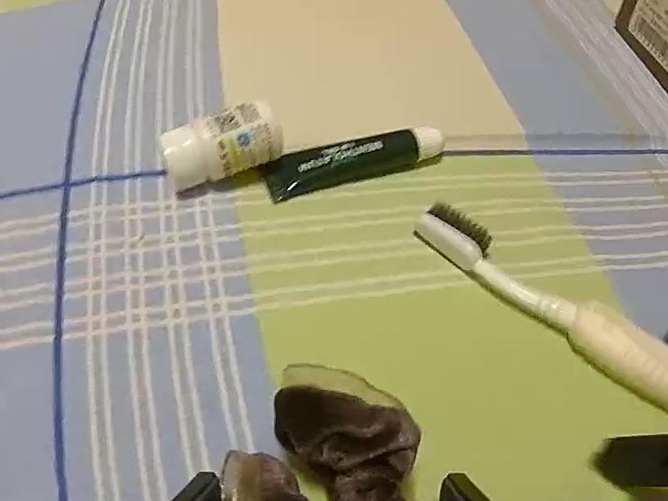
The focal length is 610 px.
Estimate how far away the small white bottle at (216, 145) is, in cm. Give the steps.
True size ≈ 4.7 cm
Edges: (164, 164), (279, 124)
Apparent size = sqrt((279 - 164)^2 + (164 - 124)^2) = 122 px
Distance = focal length * true size / apparent size = 610 * 4.7 / 122 = 23.5 cm
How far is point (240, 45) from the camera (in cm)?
29.6
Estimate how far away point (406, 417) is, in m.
0.151
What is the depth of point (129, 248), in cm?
22.2
